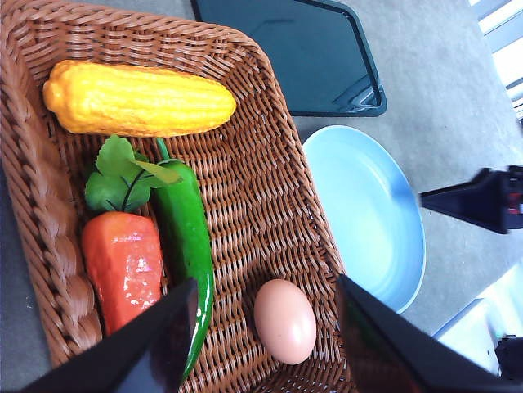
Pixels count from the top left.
Question: Sweeping the egg at column 283, row 315 away from the yellow corn cob means moving it which way in the image, left or right?
Answer: Right.

Question: A tight bounding box around the yellow corn cob must grow to also include the egg at column 283, row 315. Which side edge has to be pushed outward, the right or left one?
Answer: Right.

Question: Was the camera aimed too far right to have the blue plate at column 368, row 198 centred?
Answer: No.

